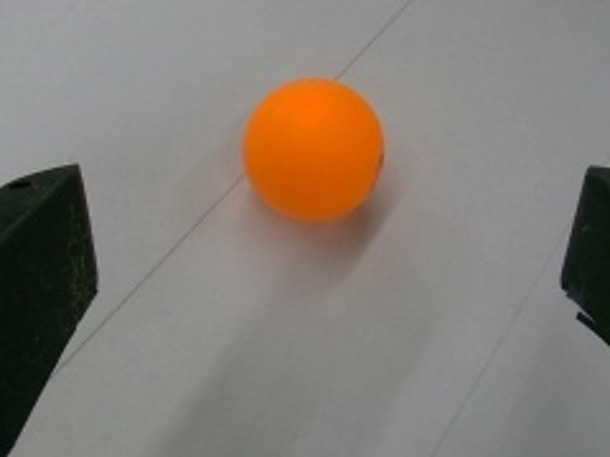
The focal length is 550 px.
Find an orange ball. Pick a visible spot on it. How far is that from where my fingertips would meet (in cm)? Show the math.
Where the fingertips would meet: pixel (319, 217), depth: about 10.8 cm
Orange ball: pixel (316, 135), depth: about 14.0 cm
Forward = object depth - fingertip depth = 14.0 - 10.8 = 3.2 cm
Right of the fingertips: about 0.1 cm
Down from the fingertips: about -2.2 cm
Total distance = sqrt(forward^2 + right^2 + down^2) = sqrt(3.2^2 + 0.1^2 + (-2.2)^2) = 3.9 cm
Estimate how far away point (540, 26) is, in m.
0.213
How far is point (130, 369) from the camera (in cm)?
14.8
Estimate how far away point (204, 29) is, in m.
0.206
